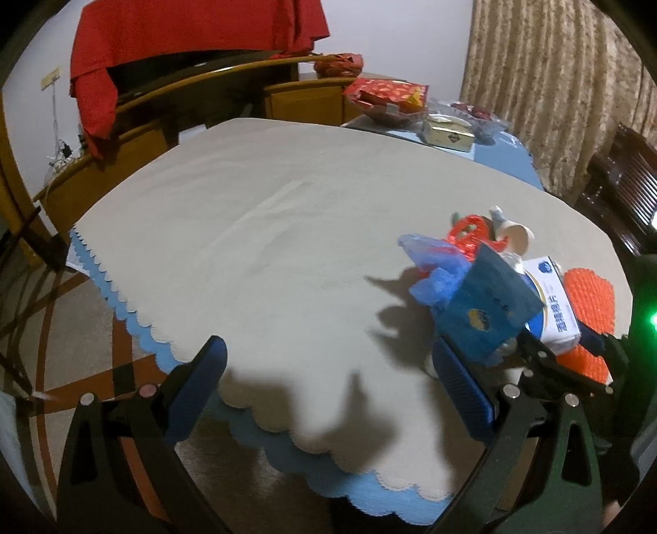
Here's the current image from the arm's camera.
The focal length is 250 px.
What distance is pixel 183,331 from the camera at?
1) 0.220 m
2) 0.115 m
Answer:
1
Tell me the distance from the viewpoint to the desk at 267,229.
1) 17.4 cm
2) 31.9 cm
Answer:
2
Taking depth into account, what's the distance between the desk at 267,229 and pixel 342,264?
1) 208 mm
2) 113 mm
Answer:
2
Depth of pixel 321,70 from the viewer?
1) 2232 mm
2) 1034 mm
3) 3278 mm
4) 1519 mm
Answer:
2
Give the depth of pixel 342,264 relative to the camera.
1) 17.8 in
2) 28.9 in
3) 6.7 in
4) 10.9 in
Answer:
4
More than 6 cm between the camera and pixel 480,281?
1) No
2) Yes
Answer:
2
